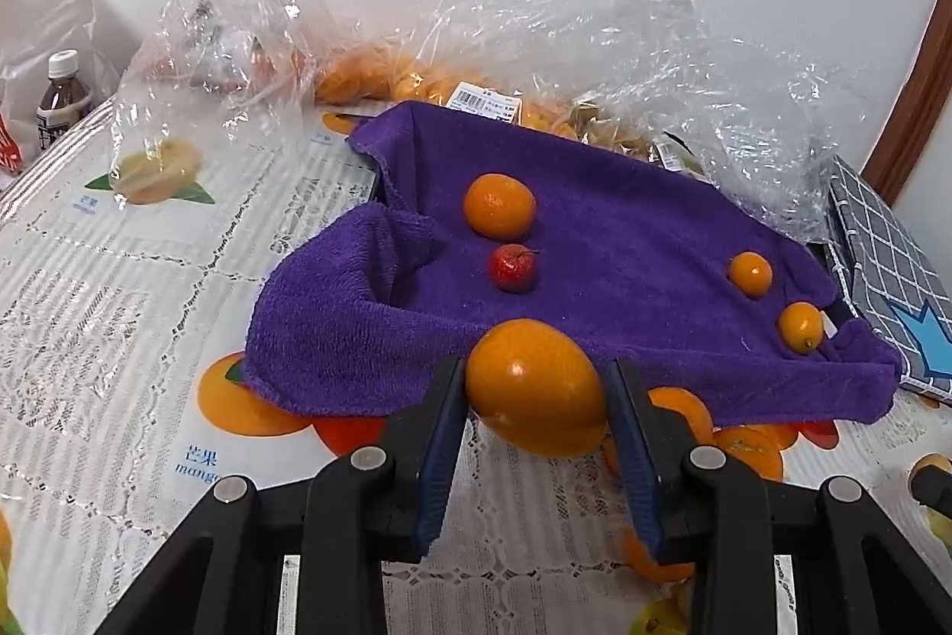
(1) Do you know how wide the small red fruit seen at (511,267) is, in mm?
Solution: ~24 mm
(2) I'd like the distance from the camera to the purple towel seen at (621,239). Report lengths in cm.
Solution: ~31.8 cm
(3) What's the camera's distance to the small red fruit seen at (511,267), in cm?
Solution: ~22.7 cm
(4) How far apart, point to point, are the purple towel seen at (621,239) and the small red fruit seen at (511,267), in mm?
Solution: ~115 mm
